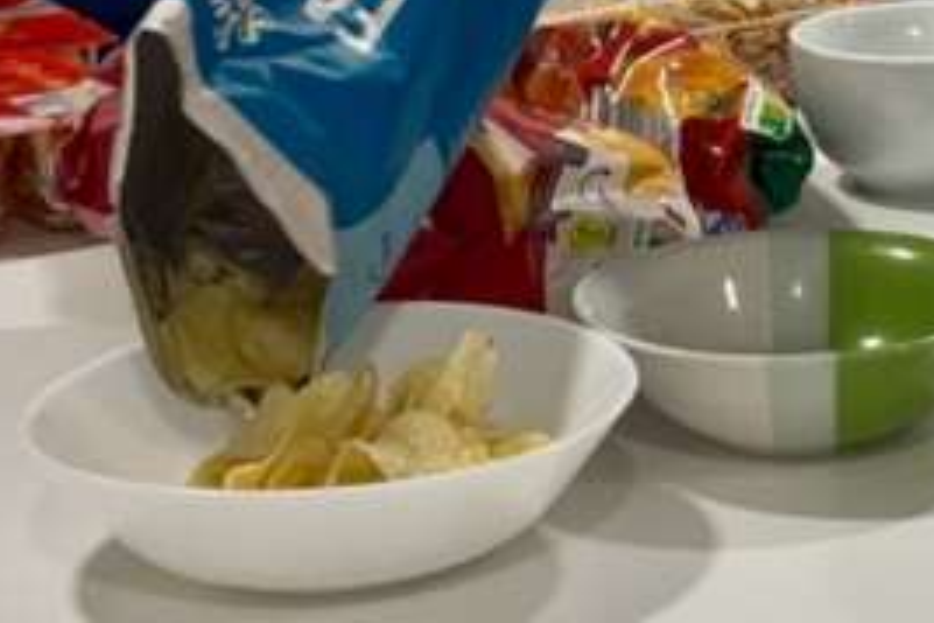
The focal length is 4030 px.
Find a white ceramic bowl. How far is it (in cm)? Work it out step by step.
Pixel: (330, 530)
Edges: (57, 488), (617, 418)
Apparent span = sqrt((617 - 57)**2 + (488 - 418)**2) = 564 px
Real span ~ 21.2 cm
Distance from the camera = focal length * real span / apparent span = 4030 * 21.2 / 564 = 151.5 cm
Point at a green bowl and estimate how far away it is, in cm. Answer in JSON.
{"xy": [802, 330], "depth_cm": 173.5}
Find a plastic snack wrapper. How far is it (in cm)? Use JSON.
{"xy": [334, 57], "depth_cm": 154.3}
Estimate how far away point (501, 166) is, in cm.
173.0
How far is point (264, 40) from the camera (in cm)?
153.5
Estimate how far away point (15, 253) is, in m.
1.932
